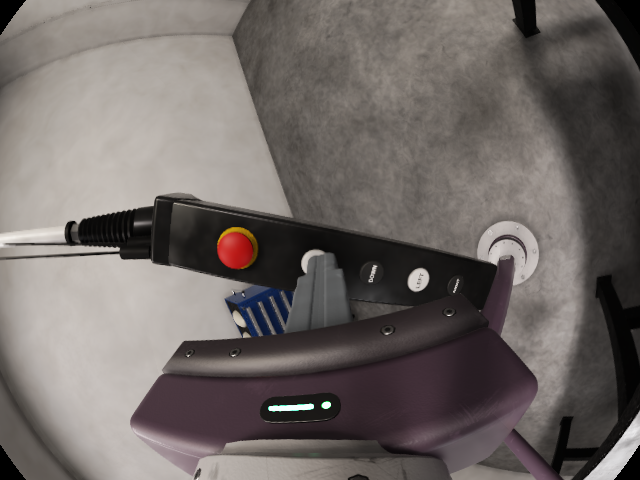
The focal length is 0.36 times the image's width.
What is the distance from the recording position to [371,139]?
1.378m

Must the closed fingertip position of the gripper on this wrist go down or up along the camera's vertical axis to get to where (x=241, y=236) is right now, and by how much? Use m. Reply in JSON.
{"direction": "up", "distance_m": 0.025}

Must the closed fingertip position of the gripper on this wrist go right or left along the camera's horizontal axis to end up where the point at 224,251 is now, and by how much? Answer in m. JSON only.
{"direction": "left", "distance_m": 0.084}

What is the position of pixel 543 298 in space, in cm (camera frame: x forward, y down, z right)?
(79.1, 31.8, 121.7)

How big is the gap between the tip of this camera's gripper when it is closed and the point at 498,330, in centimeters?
64.9

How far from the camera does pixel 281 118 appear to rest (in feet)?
6.545

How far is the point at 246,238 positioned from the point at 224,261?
2.9 centimetres

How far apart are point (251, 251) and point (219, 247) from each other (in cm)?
2.9

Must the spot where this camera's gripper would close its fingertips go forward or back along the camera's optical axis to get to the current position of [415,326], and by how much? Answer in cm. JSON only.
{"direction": "back", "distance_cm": 12.3}

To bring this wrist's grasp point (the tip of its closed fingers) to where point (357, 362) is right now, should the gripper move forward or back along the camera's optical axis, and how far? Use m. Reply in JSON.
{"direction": "back", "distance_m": 0.130}

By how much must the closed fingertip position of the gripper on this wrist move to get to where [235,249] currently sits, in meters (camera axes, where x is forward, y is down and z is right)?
(-0.002, -0.015, -0.074)

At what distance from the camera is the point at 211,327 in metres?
1.713

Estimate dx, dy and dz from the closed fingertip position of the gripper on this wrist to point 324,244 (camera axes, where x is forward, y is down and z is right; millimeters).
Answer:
(19, -19, 1)

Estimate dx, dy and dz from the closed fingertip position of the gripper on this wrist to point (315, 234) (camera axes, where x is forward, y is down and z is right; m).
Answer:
(0.017, -0.027, -0.007)

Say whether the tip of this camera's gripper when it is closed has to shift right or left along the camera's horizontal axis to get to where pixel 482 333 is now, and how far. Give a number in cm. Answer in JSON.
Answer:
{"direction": "right", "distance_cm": 4.0}

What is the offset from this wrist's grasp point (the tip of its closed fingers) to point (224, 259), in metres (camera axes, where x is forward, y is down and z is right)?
(-0.001, -0.006, -0.085)

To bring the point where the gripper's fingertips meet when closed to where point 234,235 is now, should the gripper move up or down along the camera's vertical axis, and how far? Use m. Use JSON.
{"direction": "up", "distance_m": 0.026}

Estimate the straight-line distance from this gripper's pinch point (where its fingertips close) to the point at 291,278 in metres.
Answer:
0.039

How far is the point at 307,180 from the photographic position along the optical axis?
6.581 ft

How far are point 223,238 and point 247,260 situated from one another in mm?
28
